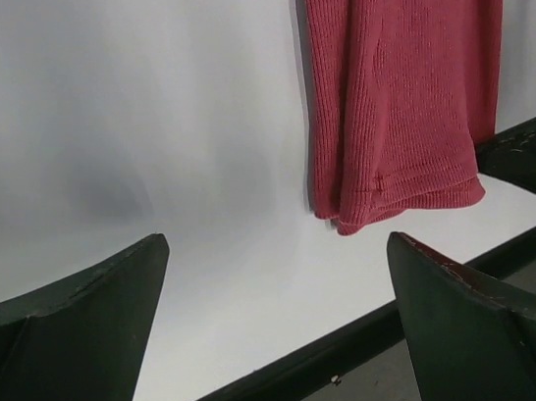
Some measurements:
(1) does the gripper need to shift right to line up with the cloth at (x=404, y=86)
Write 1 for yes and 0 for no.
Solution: 1
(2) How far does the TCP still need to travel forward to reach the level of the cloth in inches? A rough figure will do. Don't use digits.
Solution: four inches
